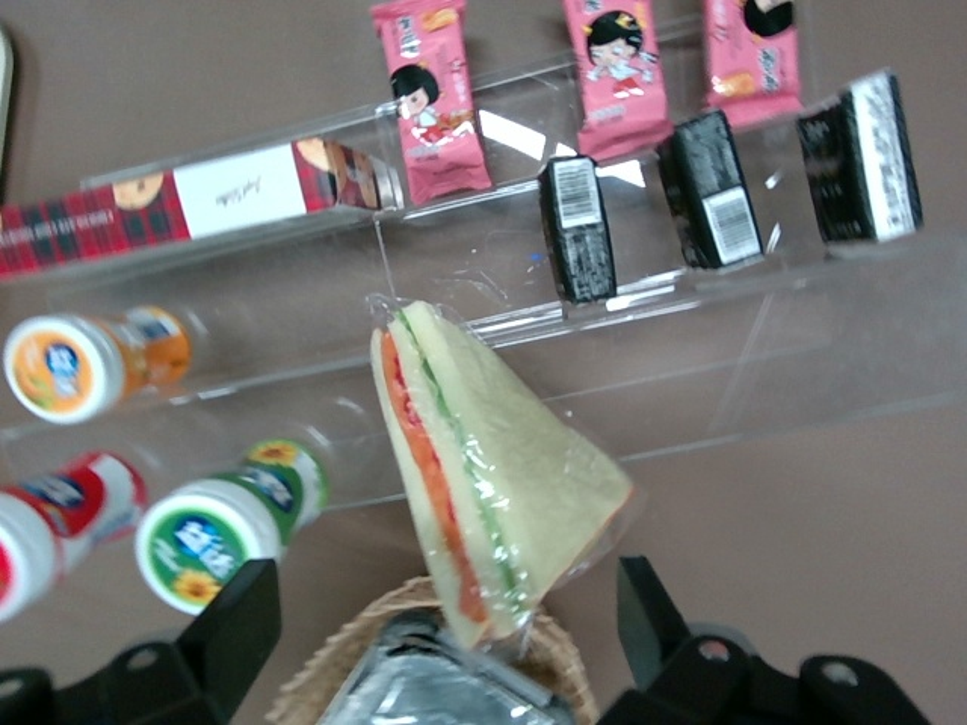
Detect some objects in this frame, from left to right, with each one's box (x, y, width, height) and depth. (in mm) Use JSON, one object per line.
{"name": "red white bottle", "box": [0, 452, 147, 170], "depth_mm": 260}
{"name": "clear acrylic display rack", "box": [0, 54, 967, 455], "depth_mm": 424}
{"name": "red plaid cookie box", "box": [0, 136, 379, 143], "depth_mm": 327}
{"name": "orange white bottle", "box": [3, 307, 189, 117], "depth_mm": 292}
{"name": "green white bottle", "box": [136, 438, 192, 177], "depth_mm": 234}
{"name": "wicker basket", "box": [266, 577, 332, 148], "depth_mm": 433}
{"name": "silver plastic package", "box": [319, 610, 257, 115], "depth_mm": 423}
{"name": "pink snack packet", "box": [370, 0, 123, 204], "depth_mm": 351}
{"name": "wrapped sandwich", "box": [372, 302, 260, 344], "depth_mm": 224}
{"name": "black wrapped snack", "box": [539, 156, 77, 148], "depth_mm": 288}
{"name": "pink snack packet", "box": [564, 0, 108, 162], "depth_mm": 344}
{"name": "black wrapped snack", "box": [657, 110, 105, 159], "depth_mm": 278}
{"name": "pink snack packet", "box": [704, 0, 98, 128], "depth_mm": 337}
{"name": "black wrapped snack", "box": [798, 69, 125, 173], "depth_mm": 271}

